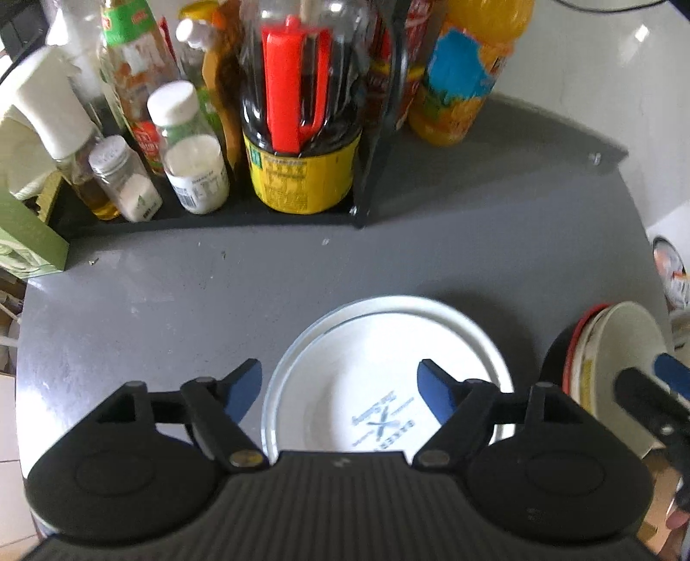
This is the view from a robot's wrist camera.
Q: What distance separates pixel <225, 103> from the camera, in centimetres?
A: 21.5 cm
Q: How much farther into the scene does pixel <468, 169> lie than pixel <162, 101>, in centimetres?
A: 18.6 cm
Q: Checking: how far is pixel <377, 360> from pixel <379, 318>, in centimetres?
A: 4.1 cm
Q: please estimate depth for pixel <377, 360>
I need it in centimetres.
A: 26.6 cm
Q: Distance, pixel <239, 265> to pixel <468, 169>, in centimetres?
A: 29.7 cm
